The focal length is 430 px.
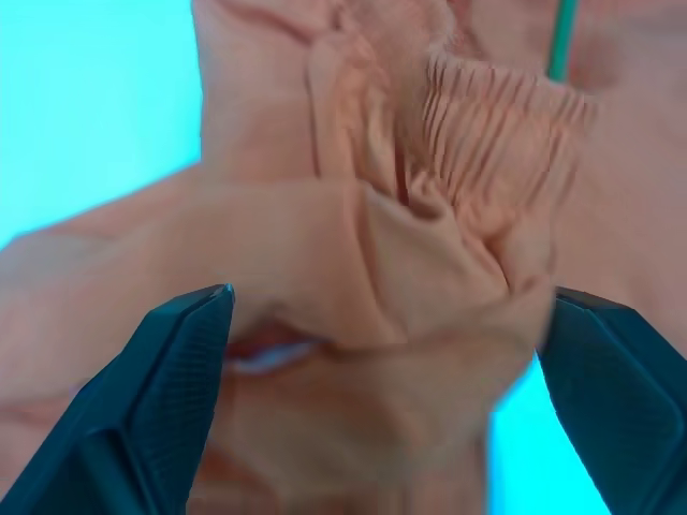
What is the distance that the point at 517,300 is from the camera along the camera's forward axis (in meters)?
0.09

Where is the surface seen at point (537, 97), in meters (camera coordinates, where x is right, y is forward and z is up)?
(0.042, 0.092, 0.036)

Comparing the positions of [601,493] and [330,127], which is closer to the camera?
[601,493]

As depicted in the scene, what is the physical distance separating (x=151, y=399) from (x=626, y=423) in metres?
0.08

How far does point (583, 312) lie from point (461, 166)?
39mm

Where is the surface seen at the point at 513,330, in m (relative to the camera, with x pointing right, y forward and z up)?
(0.034, 0.086, -0.014)

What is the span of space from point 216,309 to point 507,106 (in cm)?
7.7

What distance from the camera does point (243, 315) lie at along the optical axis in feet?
0.34

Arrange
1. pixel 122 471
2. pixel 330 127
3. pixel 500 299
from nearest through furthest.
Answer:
1. pixel 122 471
2. pixel 500 299
3. pixel 330 127

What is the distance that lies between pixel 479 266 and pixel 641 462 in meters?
0.04

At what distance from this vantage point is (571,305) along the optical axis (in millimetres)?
84

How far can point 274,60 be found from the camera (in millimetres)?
145

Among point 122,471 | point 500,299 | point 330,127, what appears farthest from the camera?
point 330,127

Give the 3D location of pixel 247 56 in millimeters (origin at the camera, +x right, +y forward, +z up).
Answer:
(-33, 145, 70)

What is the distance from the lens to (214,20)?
0.498ft

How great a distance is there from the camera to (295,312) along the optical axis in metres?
0.10

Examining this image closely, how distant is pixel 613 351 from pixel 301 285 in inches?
2.51

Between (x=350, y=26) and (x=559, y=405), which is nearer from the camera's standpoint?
(x=559, y=405)

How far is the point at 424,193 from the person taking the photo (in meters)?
0.10

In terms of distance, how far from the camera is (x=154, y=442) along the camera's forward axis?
2.55 inches

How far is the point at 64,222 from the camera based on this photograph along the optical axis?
0.14 m
